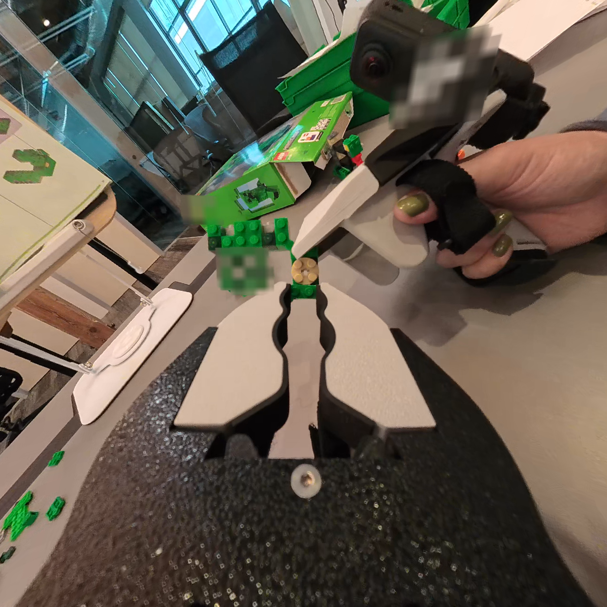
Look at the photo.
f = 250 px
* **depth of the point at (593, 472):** 4.1 in
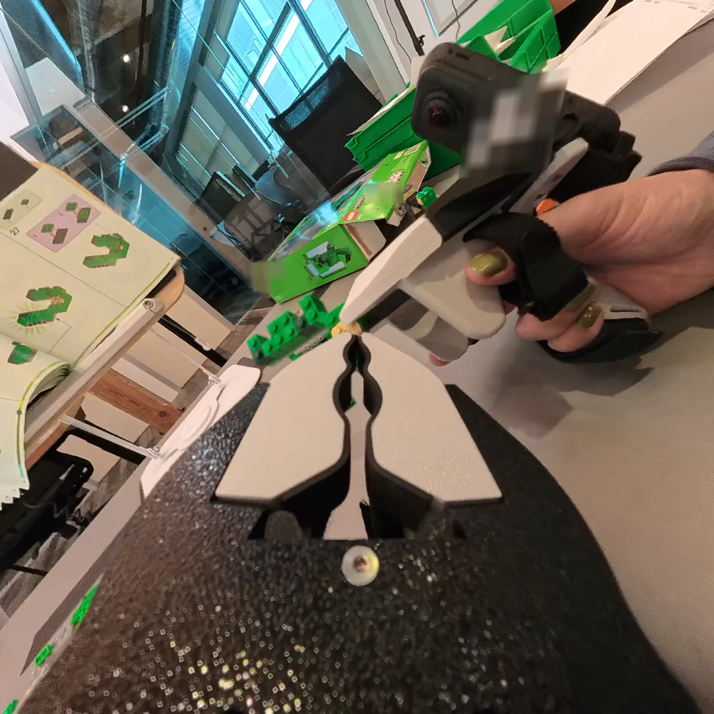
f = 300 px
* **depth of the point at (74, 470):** 74.6 in
